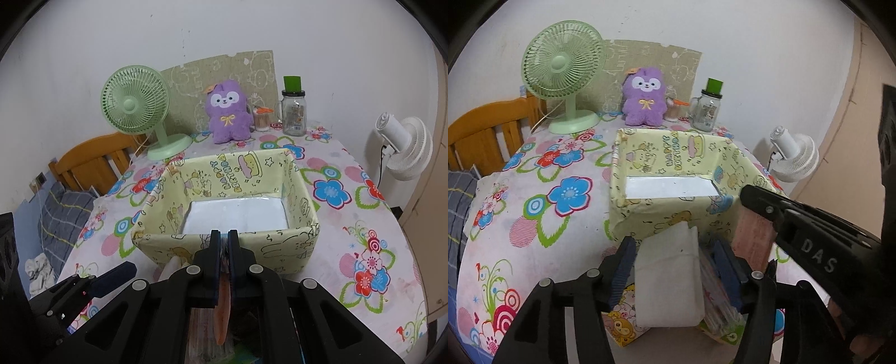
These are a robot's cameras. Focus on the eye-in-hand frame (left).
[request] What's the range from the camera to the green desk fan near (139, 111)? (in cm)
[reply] 39.2cm
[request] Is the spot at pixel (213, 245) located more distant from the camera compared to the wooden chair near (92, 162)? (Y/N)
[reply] N
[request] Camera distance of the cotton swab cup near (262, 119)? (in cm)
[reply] 51.6cm
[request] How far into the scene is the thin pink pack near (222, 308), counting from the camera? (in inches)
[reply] 3.9in
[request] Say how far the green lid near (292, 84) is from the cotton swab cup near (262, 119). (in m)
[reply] 0.162m
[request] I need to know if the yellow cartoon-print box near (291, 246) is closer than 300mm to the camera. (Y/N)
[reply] Y
